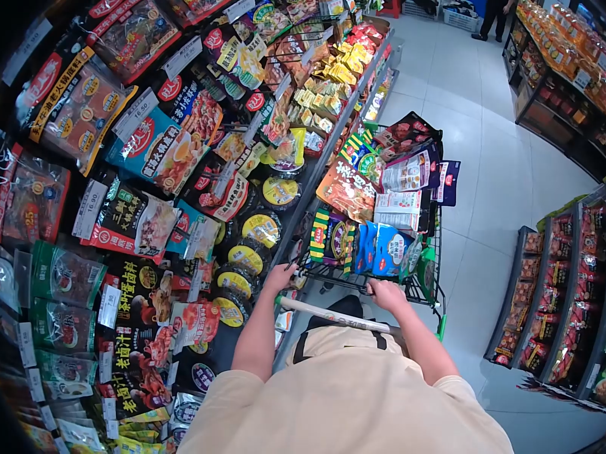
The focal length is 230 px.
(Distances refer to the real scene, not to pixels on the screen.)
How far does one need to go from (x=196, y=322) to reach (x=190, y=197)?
448 millimetres

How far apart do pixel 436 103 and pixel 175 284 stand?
2.54 meters

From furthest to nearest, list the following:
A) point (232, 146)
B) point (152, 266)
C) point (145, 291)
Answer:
1. point (232, 146)
2. point (152, 266)
3. point (145, 291)

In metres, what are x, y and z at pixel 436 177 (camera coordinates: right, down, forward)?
(0.479, -0.186, 0.730)

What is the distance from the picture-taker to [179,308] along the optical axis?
2.232 feet

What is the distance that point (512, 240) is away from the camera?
4.424 feet

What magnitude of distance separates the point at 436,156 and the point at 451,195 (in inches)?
6.79

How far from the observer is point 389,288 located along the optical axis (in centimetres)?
60.6

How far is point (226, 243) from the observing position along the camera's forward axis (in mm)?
995

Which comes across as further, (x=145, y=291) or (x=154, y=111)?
(x=145, y=291)

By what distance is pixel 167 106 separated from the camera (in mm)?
447

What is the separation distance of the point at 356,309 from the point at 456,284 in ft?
3.12

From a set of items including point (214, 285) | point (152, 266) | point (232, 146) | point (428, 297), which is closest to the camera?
point (152, 266)

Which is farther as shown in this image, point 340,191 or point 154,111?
point 340,191

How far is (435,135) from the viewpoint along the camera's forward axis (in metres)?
0.82

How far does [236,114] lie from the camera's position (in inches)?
31.37

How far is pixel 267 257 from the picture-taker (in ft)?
3.17

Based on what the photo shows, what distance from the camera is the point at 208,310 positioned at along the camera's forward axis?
0.80 metres

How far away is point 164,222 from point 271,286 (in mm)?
338

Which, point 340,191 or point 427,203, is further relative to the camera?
point 340,191

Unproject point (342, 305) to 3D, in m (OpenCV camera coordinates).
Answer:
(0.149, 0.307, 0.857)

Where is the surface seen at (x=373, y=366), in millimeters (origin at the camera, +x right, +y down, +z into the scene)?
(124, 256, 354)

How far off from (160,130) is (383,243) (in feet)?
2.44
